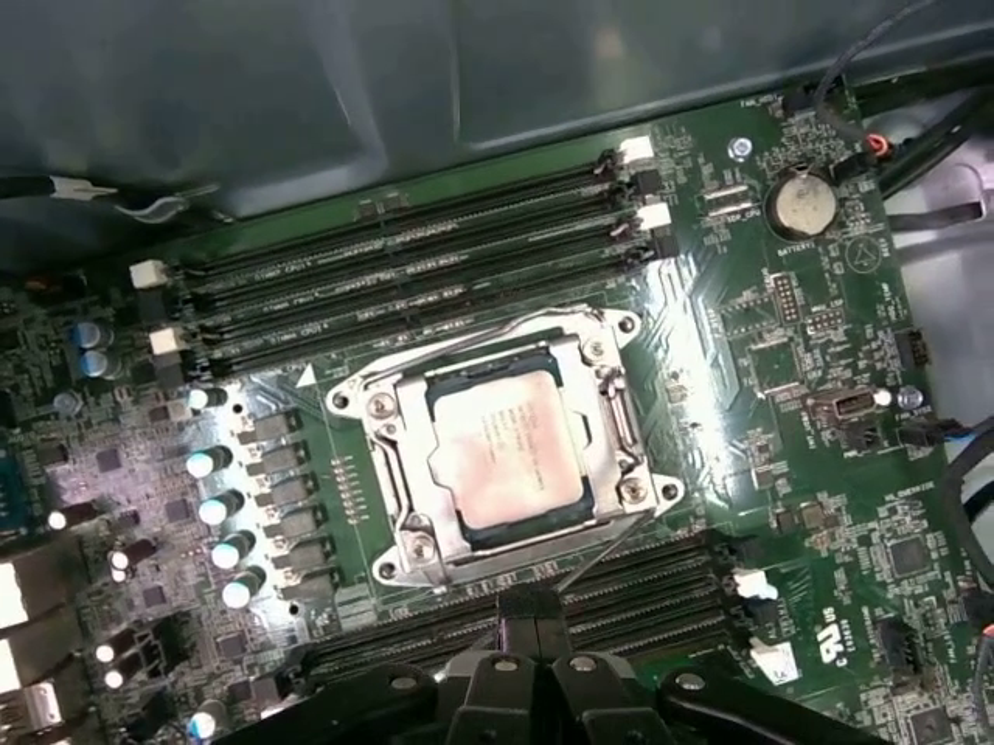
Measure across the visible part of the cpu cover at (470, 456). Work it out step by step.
Actual span ≈ 8.2 cm
Edge pixels: (379, 483), (632, 409)
Span in the image = √((632 − 379)² + (483 − 409)²) = 264 px
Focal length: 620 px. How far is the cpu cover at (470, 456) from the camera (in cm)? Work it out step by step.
Distance from the camera = focal length × actual span / span in the image = 620 × 8.2 / 264 = 19.3 cm
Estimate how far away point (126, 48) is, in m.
0.106
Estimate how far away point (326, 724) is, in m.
0.095
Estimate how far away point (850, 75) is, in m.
0.207
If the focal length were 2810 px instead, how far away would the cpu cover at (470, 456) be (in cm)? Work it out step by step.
Distance from the camera = focal length × actual span / span in the image = 2810 × 8.2 / 264 = 87.3 cm
